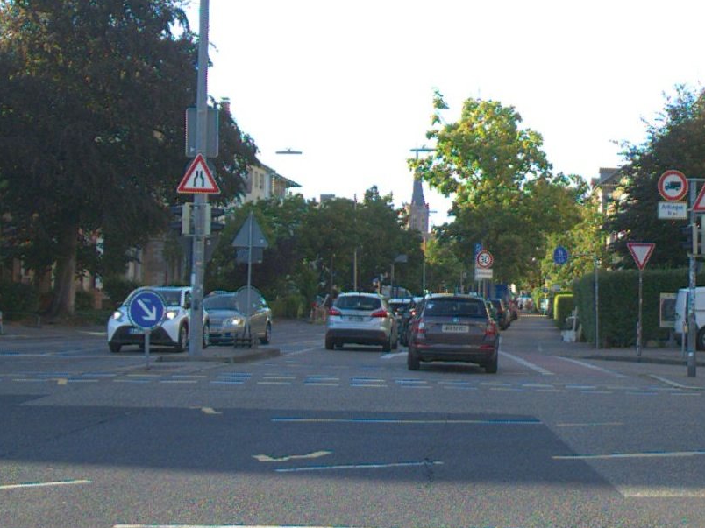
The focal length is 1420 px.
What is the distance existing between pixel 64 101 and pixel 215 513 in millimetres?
51589

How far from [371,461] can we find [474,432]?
8.05 feet

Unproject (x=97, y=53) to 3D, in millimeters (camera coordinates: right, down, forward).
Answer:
(-10274, -8174, 59116)

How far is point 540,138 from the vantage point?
6341cm

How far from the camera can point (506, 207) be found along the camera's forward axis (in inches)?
2443

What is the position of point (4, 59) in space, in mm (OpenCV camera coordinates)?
(-13709, -7773, 58109)

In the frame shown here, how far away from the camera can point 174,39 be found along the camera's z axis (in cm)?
6302

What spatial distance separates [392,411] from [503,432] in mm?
2656

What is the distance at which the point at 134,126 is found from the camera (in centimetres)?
5931

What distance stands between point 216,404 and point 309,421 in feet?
8.69

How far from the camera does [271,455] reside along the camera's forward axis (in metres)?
11.9

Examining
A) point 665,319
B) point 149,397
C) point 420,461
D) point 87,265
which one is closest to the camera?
point 420,461

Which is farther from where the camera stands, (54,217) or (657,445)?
(54,217)

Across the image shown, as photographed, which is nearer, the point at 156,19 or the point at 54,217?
the point at 54,217

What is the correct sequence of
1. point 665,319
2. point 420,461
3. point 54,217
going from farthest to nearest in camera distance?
1. point 54,217
2. point 665,319
3. point 420,461

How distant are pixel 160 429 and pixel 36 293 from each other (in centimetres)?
4963

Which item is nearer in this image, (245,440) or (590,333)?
(245,440)

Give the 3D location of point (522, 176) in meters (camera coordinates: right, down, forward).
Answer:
(7.89, -3.90, 65.50)

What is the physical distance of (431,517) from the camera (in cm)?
879

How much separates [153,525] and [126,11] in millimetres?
54016

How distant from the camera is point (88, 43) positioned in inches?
2366

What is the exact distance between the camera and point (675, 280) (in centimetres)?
4462

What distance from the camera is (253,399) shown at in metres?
18.2
